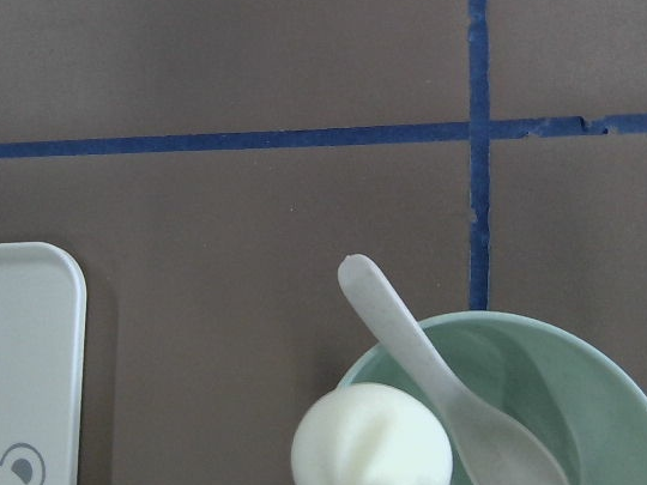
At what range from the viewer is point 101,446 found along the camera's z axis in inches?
12.31

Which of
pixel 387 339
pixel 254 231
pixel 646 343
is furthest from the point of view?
pixel 254 231

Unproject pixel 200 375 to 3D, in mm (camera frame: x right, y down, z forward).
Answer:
(-67, 73, 304)

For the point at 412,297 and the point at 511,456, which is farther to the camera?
the point at 412,297

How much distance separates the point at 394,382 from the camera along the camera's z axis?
0.24 m

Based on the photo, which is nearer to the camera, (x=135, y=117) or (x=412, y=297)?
(x=412, y=297)

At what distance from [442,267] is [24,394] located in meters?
0.25

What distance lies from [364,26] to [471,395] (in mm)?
201

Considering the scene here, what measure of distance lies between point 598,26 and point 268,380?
0.24 meters

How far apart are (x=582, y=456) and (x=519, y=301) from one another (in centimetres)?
7.2

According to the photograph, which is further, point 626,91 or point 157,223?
point 157,223

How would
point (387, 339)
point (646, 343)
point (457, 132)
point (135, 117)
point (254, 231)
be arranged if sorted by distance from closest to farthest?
point (387, 339) → point (646, 343) → point (457, 132) → point (254, 231) → point (135, 117)

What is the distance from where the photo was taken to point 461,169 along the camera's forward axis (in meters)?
0.28

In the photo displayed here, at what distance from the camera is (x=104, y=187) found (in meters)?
0.33

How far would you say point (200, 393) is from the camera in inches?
11.90

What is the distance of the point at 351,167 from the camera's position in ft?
0.97

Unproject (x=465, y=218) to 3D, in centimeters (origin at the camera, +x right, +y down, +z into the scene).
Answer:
(7.1, -1.2, 27.9)

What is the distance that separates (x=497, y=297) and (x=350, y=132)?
4.53 inches

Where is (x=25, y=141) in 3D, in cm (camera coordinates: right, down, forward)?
(-19.1, -6.4, 35.2)

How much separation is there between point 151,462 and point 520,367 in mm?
203

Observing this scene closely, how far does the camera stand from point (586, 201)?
10.47 inches

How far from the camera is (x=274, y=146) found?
1.015ft

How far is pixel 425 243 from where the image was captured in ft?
0.93
